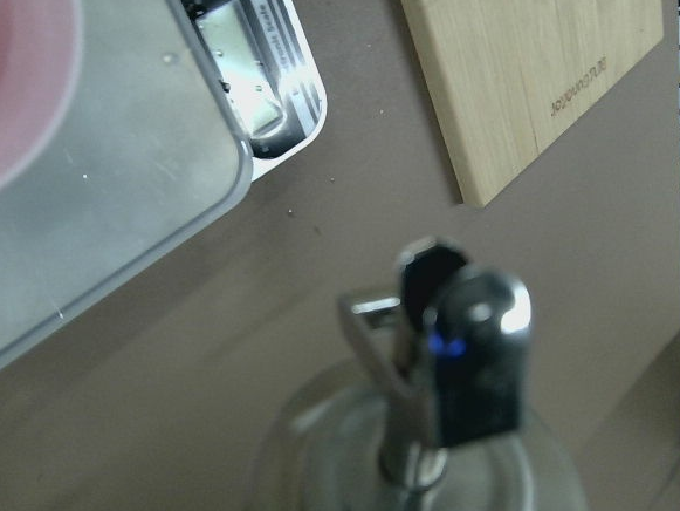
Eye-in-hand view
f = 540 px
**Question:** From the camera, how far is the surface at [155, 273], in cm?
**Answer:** About 25.6 cm.

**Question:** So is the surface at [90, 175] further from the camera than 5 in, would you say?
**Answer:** Yes.

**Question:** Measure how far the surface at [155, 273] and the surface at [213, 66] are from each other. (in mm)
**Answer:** About 100 mm.

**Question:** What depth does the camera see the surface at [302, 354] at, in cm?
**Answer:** About 32.6 cm.

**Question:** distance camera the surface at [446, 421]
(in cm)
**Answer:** About 14.9 cm.

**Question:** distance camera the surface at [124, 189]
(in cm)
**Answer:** About 20.0 cm.

